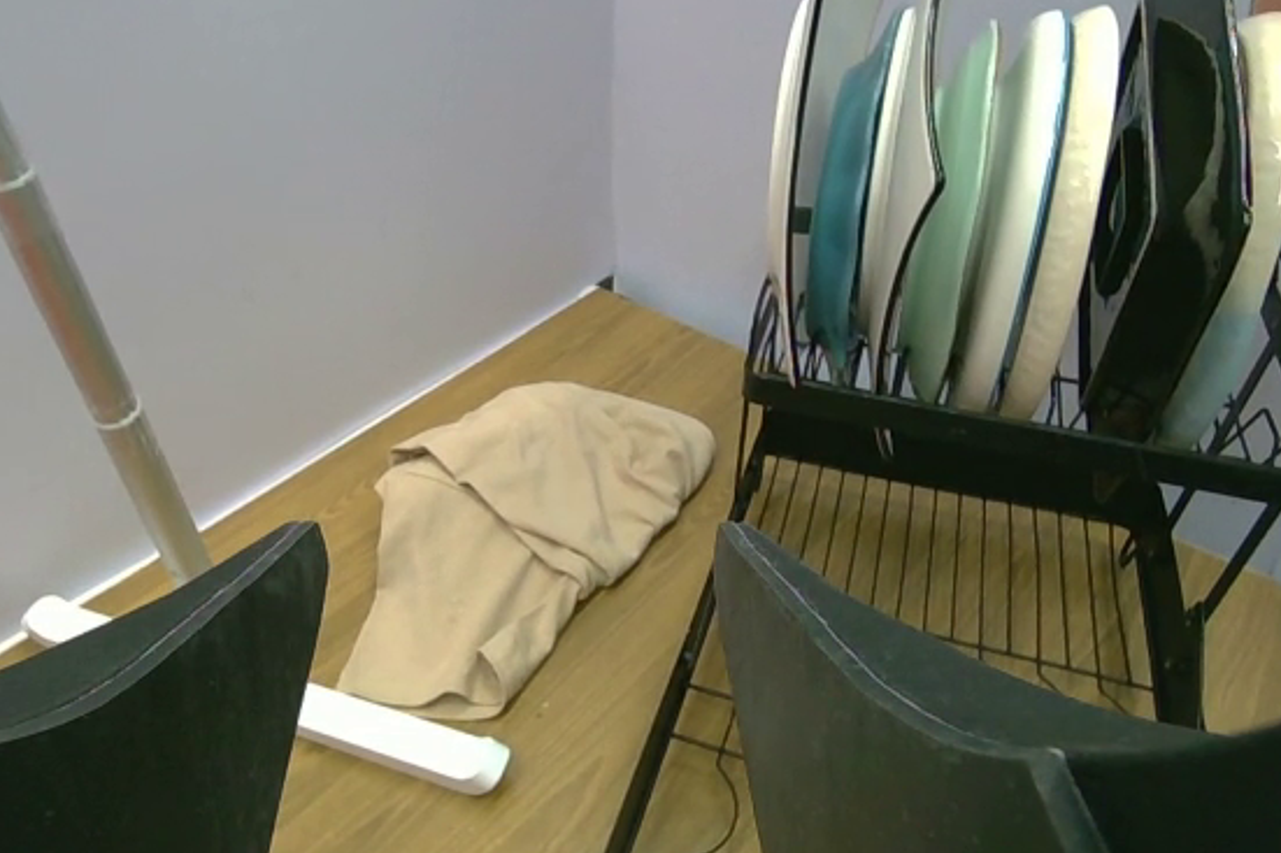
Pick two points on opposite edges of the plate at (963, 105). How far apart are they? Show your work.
Real span ≈ 16.6 cm
Edges: (916, 389), (980, 35)
Span in pixels = √((980 − 916)² + (389 − 35)²) = 360 px
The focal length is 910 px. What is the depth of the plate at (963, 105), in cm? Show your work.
Distance = focal length × real span ÷ span in pixels = 910 × 16.6 ÷ 360 = 42.0 cm
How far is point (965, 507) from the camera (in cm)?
69.8
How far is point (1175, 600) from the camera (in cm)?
56.8
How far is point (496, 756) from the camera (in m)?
0.547
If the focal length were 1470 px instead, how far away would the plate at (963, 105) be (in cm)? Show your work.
Distance = focal length × real span ÷ span in pixels = 1470 × 16.6 ÷ 360 = 67.8 cm
